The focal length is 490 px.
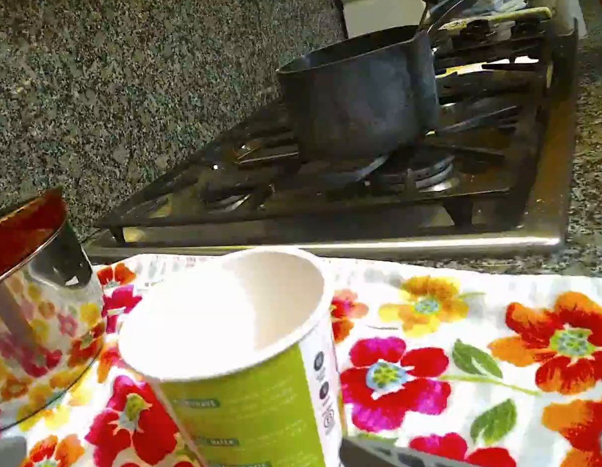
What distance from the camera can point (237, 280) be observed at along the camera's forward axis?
0.222 meters

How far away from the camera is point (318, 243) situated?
1.358 feet

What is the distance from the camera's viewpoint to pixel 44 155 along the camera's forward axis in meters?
0.605

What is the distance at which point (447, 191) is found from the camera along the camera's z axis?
15.32 inches

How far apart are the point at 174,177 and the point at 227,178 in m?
0.121

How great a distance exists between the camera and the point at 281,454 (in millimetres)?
175

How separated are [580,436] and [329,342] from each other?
0.115m

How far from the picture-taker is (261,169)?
0.601 m

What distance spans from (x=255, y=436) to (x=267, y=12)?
1.055 m

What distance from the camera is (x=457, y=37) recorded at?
3.285 feet

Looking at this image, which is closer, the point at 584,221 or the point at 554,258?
the point at 554,258

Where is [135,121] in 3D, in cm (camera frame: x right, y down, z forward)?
(-24.7, -18.0, 74.7)

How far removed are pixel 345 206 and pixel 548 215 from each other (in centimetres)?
14.8

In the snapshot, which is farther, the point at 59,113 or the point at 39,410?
the point at 59,113

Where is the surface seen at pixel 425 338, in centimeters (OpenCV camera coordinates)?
(7.1, 5.7, 28.3)

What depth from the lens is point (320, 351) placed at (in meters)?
0.170

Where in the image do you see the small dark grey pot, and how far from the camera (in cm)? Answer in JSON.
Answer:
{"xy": [360, 98], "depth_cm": 45.2}

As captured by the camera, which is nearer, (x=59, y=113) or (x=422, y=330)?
(x=422, y=330)
